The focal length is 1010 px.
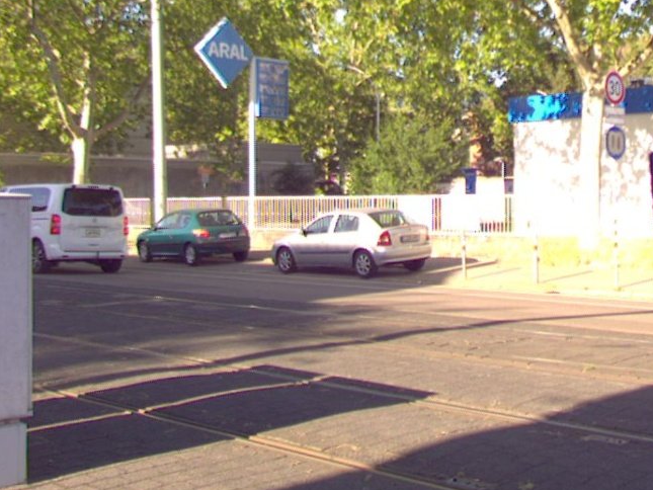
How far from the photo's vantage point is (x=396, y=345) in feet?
31.4

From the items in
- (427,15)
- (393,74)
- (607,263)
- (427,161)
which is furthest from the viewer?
(393,74)

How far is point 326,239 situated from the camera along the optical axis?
2228 centimetres

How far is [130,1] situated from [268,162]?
25150 millimetres

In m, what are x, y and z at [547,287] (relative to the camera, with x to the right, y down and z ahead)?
(4.09, 0.75, 18.30)

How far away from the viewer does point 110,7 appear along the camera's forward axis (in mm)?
33509

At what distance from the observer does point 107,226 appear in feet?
70.7

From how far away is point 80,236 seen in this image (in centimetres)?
2127

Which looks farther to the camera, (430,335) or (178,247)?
(178,247)

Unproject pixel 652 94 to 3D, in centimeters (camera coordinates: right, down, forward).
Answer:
(835, -372, 2486)

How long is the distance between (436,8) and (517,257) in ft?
18.7

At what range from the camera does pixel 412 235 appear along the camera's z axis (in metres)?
21.4

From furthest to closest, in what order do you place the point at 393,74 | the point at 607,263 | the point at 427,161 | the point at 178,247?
the point at 393,74 > the point at 427,161 > the point at 178,247 > the point at 607,263

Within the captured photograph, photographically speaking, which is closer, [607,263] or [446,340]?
[446,340]

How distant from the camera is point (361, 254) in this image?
2136 centimetres

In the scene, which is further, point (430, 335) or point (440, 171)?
point (440, 171)

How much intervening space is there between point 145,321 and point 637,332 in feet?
18.7

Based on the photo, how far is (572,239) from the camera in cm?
2191

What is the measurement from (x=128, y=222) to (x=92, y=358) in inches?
503

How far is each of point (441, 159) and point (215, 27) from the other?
8664mm

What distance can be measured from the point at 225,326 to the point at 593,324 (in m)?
4.16

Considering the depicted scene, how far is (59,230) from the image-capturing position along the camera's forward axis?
21.4 metres

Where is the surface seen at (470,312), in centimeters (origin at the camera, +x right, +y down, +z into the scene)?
(185, 84, 1280)
